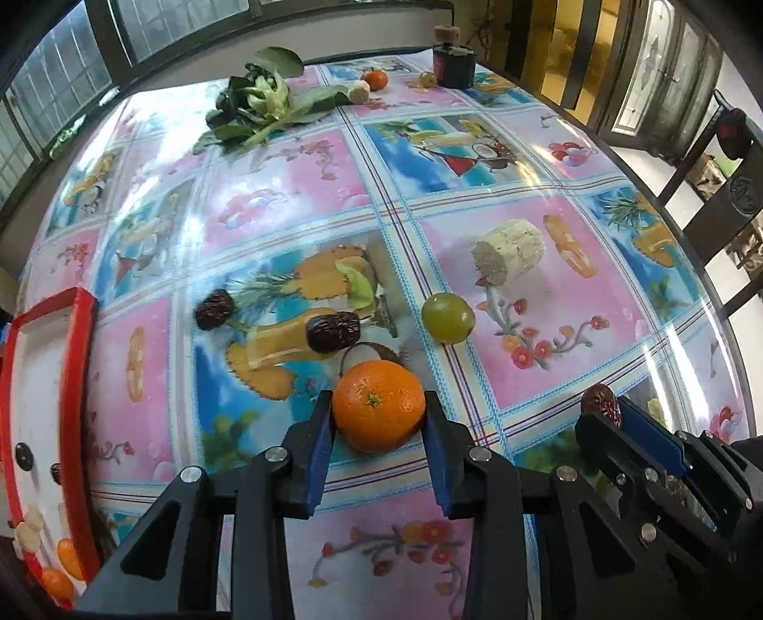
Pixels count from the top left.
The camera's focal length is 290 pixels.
(1) Which side of the dark round fruit at pixel x=218, y=306, right or left in the camera view, faces away from the green grape at pixel x=448, y=319?
Solution: Left.
(2) Sweeping the gripper from the image's left edge toward its right edge, which object does it meet first, the dark round fruit at pixel x=218, y=306 or the green grape at pixel x=448, y=319?
Solution: The dark round fruit.
